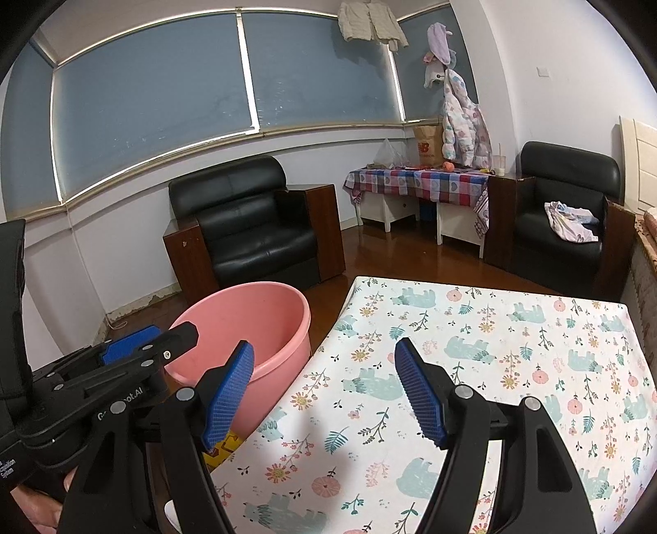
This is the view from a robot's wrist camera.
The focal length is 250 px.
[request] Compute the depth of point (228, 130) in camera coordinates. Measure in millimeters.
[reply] 1483 mm or so.
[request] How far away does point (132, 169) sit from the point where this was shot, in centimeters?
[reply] About 118.9 cm.
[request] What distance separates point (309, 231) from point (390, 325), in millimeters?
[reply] They're about 1022 mm apart.
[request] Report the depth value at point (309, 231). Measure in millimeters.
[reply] That's 1287 mm.
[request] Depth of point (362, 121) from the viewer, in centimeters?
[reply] About 200.0 cm from the camera.
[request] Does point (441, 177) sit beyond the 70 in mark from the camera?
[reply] no
